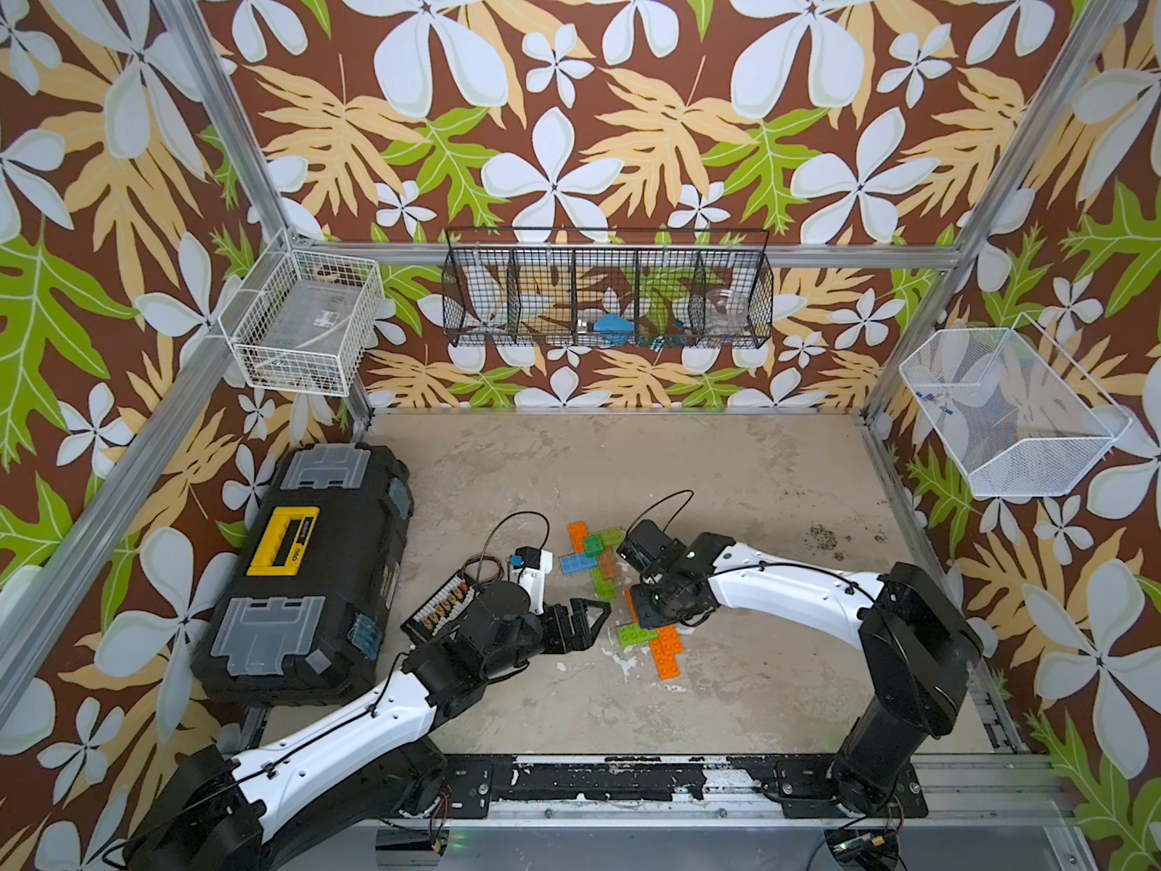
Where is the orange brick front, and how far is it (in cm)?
(578, 531), 101.1 cm
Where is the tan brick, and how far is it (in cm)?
(609, 571), 95.5 cm
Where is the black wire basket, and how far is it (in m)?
(683, 288), 0.993 m
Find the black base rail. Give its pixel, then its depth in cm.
(800, 786), 75.8 cm
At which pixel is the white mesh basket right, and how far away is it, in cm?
(994, 399), 89.4 cm
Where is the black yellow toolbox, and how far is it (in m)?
(319, 566), 0.793 m
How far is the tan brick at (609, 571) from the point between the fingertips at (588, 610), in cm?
16.3
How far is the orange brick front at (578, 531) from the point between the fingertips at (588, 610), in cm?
23.3
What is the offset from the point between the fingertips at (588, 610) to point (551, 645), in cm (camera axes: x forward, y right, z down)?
-8.6, -4.9, 2.3
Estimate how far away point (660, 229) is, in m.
0.934
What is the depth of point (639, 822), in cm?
74.3
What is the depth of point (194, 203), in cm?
73.6
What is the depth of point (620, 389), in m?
1.228
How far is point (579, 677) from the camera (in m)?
0.859
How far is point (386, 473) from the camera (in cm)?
92.7
